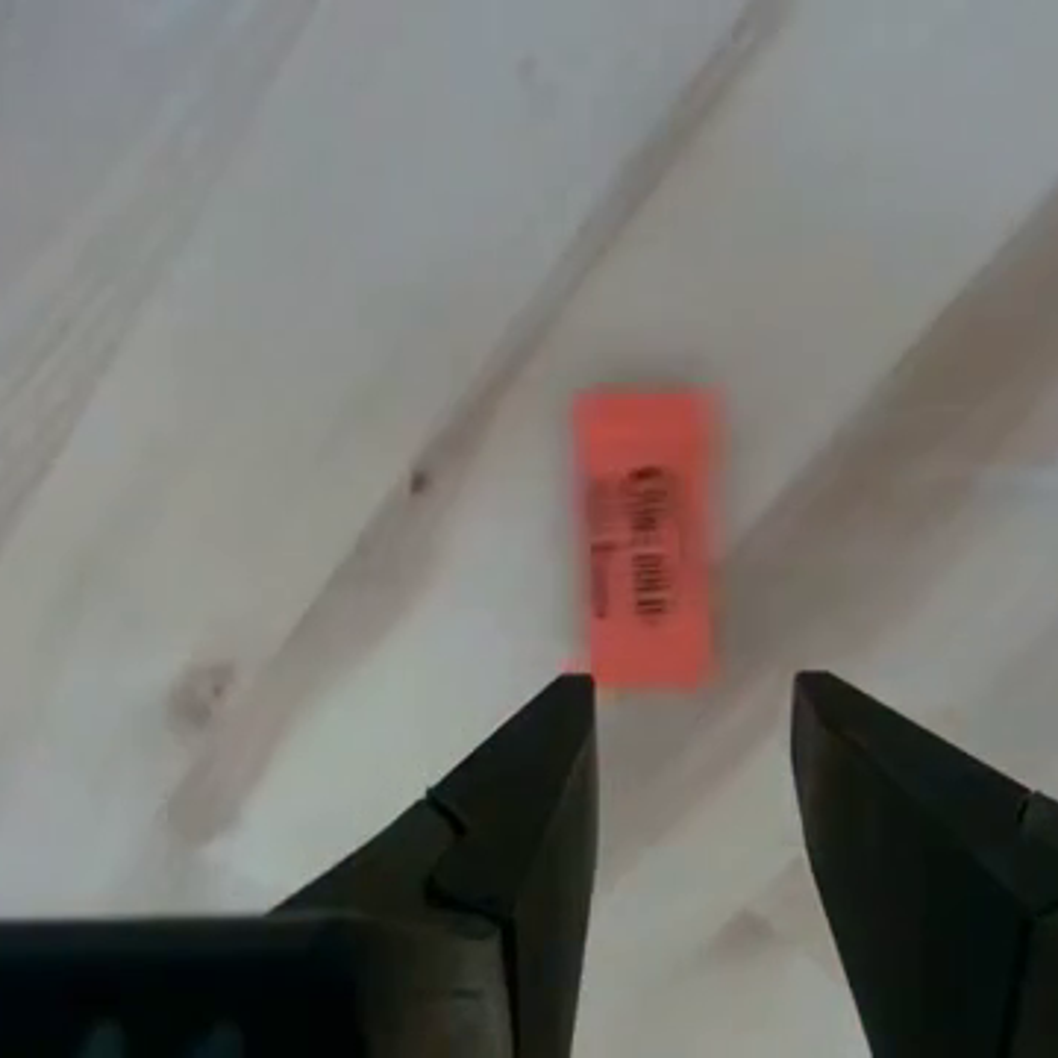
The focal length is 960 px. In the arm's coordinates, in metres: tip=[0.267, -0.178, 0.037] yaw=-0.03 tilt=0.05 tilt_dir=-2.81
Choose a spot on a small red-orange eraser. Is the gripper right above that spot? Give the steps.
Small red-orange eraser: pixel (645, 580)
Where the gripper would land: (676, 575)
Gap right in the picture ≈ -0.005 m
Gap up in the picture ≈ -0.001 m
Picture right, in the arm's axes = (cos(yaw), sin(yaw)) = (cos(-0.03), sin(-0.03)) = (1.000, -0.030)
Picture up, in the arm's axes = (-sin(yaw), cos(yaw)) = (0.030, 1.000)
Move = gap right · picture right + gap up · picture up = -0.005 · (1.000, -0.030) + (-0.001) · (0.030, 1.000) = (-0.005, -0.001) m
New position = tip + move = (0.267, -0.178) + (-0.005, -0.001) = (0.262, -0.179) m
Length of the move = √((-0.005)² + (-0.001)²) = 0.005 m
Lined up (within 0.02 m)? 0.005 < 0.02, so yes
